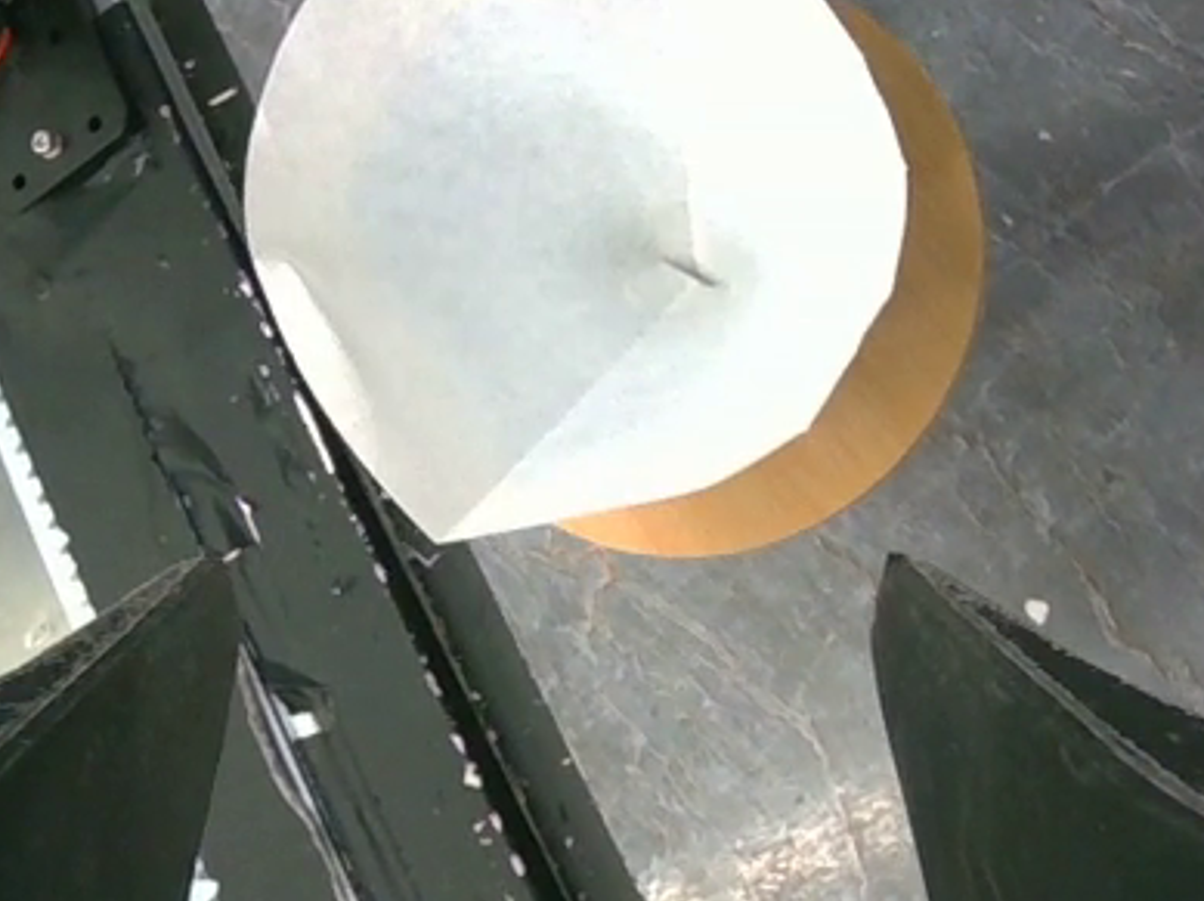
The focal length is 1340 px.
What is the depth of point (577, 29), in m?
0.215
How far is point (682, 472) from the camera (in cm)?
19.9
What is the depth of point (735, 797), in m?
0.413
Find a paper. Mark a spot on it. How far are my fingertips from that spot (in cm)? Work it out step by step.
Where the fingertips would meet: at (551, 591), depth ~ 14.9 cm
Paper: at (580, 159), depth ~ 22.0 cm
Ahead = object depth - fingertip depth = 22.0 - 14.9 = 7.1 cm
Right of the fingertips ~ 0.4 cm
Down from the fingertips ~ -6.3 cm
Straight-line distance = sqrt(ahead**2 + right**2 + down**2) = sqrt(7.1**2 + 0.4**2 + (-6.3)**2) = 9.5 cm
